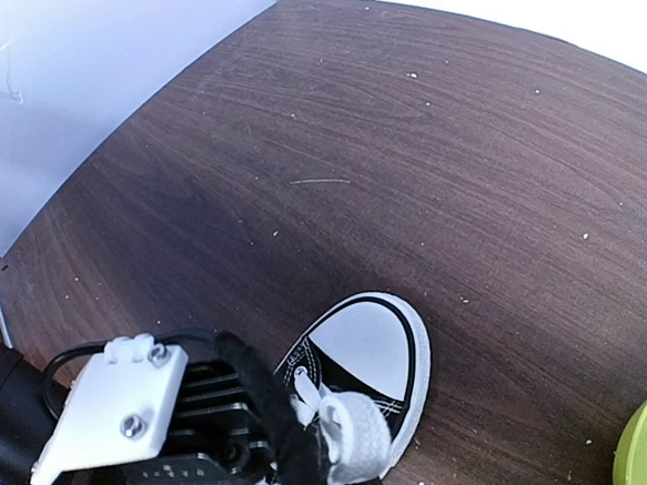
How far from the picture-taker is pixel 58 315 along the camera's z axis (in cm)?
32.9

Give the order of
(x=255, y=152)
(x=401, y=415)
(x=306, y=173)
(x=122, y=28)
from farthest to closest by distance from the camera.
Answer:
1. (x=122, y=28)
2. (x=255, y=152)
3. (x=306, y=173)
4. (x=401, y=415)

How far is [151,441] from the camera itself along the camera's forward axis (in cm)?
7.6

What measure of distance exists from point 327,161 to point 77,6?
448mm

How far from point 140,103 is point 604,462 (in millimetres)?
706

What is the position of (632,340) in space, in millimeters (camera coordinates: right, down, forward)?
(212, 68, 193)

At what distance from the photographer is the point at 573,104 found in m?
0.31

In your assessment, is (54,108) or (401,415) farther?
(54,108)

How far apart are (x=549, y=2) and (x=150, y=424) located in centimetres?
55.3

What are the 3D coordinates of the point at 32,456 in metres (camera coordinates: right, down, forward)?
(-0.106, 0.079, 0.093)

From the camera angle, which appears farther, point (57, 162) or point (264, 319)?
point (57, 162)

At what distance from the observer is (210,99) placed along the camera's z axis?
45.7 centimetres

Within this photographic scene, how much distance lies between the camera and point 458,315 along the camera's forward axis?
0.786 ft

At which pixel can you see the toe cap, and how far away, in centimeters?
(369,347), 20.6 centimeters

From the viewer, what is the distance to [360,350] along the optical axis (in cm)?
20.6

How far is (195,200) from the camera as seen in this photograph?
35.9 centimetres

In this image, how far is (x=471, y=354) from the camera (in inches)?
8.81

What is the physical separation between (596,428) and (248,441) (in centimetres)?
22.2
